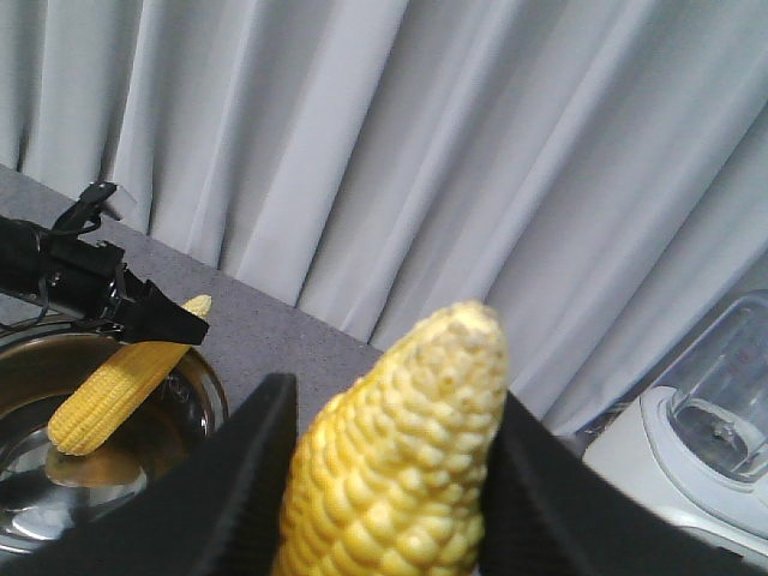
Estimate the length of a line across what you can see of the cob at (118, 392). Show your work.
Physical size ~ 5.0 cm
Edge pixels: (96, 370), (135, 409)
Apparent size = sqrt((135 - 96)**2 + (409 - 370)**2) = 55 px
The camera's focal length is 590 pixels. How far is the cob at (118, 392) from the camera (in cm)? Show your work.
Distance = focal length * physical size / apparent size = 590 * 5.0 / 55 = 53.6 cm
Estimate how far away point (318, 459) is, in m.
0.097
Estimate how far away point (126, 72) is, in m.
0.804
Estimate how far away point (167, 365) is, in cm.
55.8
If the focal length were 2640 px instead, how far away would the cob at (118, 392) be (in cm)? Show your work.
Distance = focal length * physical size / apparent size = 2640 * 5.0 / 55 = 240.0 cm
